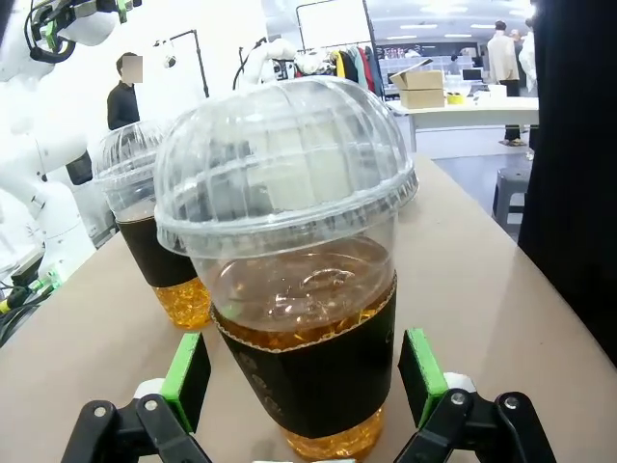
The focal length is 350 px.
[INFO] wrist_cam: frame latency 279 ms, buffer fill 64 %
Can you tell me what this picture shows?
Two clear lidded cups with dark sleeves and amber contents stand on a tan table in front of a gripper, with a white robot arm and people in the background.
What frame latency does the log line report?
279 ms
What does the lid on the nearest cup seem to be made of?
It seems to be made of clear plastic.
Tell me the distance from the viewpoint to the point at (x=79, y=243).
roughly 26.5 in
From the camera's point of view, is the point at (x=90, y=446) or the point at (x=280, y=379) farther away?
the point at (x=280, y=379)
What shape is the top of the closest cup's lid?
A rounded dome
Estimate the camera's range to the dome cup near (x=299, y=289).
roughly 4.0 in
